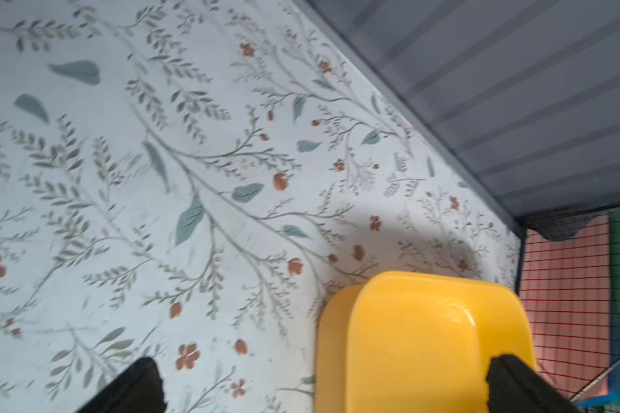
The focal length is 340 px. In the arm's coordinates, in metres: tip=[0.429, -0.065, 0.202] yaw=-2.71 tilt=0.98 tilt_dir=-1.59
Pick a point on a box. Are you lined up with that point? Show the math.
Box: pixel (415, 350)
Spot straight below the gripper: (179, 344)
Gap right in the image: about 0.228 m
Gap up in the image: about -0.012 m
Image right, in the arm's axes = (cos(yaw), sin(yaw)) = (cos(-2.71), sin(-2.71)) = (-0.908, -0.418)
Image up, in the arm's axes = (-sin(yaw), cos(yaw)) = (0.418, -0.908)
Move = gap right * image right + gap up * image up = 0.228 * (-0.908, -0.418) + (-0.012) * (0.418, -0.908) = (-0.212, -0.084) m
Target = tip + move = (0.429, -0.065) + (-0.212, -0.084) = (0.217, -0.149) m
Length of the move = sqrt((-0.212)^2 + (-0.084)^2) = 0.228 m
Lined up (within 0.02 m)? 0.228 >= 0.02, so no
